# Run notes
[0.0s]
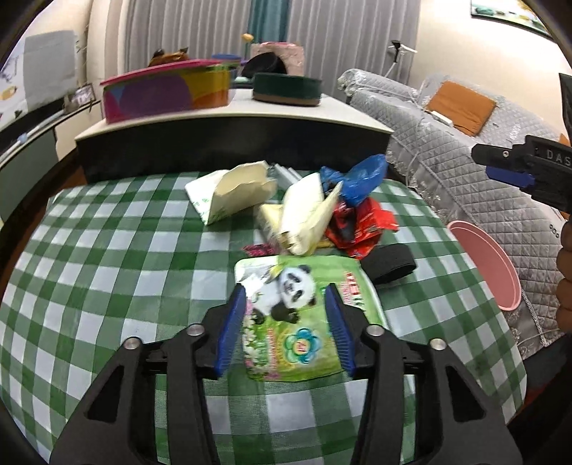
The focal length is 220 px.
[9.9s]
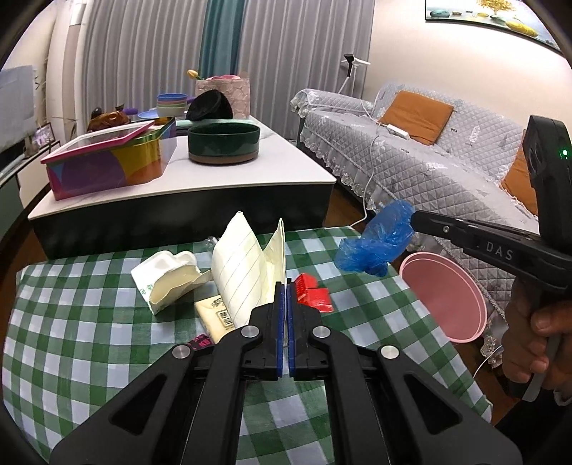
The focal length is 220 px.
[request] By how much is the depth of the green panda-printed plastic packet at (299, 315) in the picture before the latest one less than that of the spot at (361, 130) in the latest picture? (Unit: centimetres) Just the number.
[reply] 88.2
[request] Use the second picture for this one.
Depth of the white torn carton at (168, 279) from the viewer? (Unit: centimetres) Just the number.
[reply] 19.9
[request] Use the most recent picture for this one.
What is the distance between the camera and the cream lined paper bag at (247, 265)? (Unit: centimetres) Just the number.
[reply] 14.6
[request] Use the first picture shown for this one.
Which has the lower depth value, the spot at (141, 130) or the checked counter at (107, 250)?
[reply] checked counter at (107, 250)
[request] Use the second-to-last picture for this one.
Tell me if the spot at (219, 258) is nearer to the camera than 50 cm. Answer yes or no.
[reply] Yes.
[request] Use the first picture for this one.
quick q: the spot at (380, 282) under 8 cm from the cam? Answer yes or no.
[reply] No.
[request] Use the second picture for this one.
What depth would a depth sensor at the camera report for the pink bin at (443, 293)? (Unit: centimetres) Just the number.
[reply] 45.8
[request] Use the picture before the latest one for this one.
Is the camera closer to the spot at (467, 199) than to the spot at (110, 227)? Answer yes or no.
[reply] No.
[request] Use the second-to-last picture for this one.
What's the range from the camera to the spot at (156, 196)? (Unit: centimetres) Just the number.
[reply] 27.3
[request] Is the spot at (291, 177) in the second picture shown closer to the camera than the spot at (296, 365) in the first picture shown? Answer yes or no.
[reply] No.
